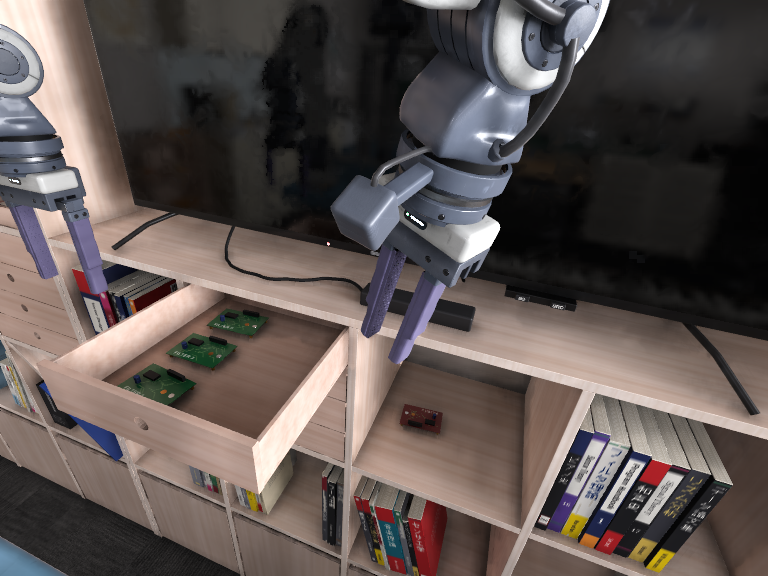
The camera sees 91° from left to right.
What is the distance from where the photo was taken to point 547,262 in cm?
54.1

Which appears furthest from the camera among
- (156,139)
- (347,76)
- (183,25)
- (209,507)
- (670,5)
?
(209,507)

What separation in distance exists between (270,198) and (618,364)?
59.6cm

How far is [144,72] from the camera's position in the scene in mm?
624

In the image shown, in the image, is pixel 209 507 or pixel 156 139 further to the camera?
pixel 209 507

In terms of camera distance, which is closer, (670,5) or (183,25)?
(670,5)

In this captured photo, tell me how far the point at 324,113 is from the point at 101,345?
1.522 ft

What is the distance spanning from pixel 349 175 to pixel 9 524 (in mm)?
1684

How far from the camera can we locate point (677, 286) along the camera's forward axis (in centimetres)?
49.8

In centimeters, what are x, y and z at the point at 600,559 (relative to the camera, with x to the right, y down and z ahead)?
(35.9, 45.0, 62.7)

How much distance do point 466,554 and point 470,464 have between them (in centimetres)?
34.9

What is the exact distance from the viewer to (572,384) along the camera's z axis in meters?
0.50

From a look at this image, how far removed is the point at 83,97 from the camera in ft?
2.47

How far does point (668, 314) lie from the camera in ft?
1.70

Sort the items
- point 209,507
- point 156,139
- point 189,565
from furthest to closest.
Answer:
point 189,565 > point 209,507 > point 156,139

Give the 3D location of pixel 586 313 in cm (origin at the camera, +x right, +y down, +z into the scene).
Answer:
(34.5, 4.3, 64.5)

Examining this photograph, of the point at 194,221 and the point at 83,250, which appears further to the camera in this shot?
the point at 194,221

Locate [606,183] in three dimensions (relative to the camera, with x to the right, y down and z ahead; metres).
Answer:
(0.278, -0.131, 0.474)

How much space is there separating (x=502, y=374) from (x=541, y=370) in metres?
0.49

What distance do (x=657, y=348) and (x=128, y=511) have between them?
62.64 inches

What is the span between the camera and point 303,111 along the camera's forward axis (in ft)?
1.85

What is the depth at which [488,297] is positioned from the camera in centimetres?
66.9

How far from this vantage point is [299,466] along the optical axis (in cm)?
111.2
